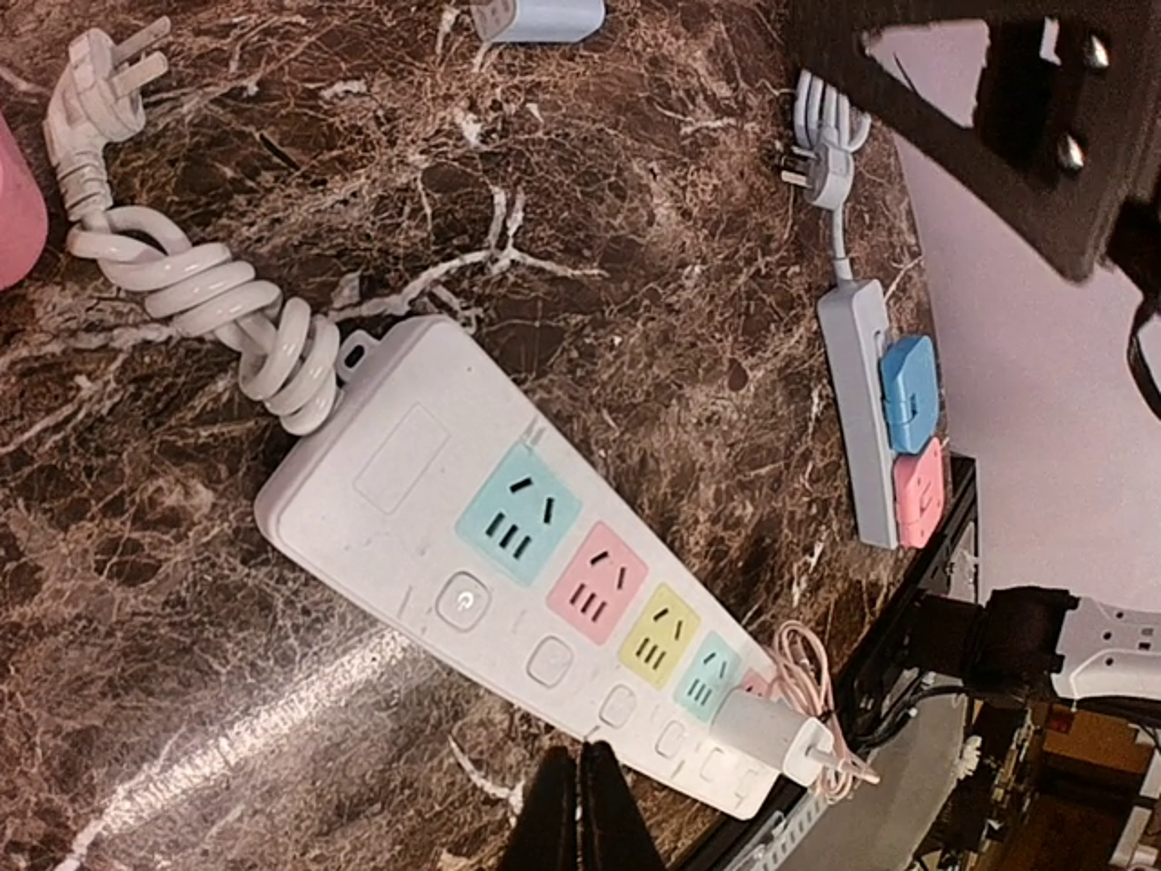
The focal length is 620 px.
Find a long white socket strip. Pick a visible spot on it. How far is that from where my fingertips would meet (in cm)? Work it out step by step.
Where the fingertips would meet: at (580, 766), depth ≈ 9.2 cm
Long white socket strip: at (438, 503), depth ≈ 16.9 cm
Ahead = object depth - fingertip depth = 16.9 - 9.2 = 7.7 cm
Right of the fingertips ≈ -3.8 cm
Down from the fingertips ≈ -3.6 cm
Straight-line distance = √(ahead² + right² + down²) = √(7.7² + (-3.8)² + (-3.6)²) = 9.3 cm
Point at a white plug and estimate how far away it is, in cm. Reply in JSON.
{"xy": [95, 109], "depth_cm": 10.7}
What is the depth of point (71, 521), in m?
0.132
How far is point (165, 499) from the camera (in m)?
0.149
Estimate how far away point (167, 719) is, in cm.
14.8
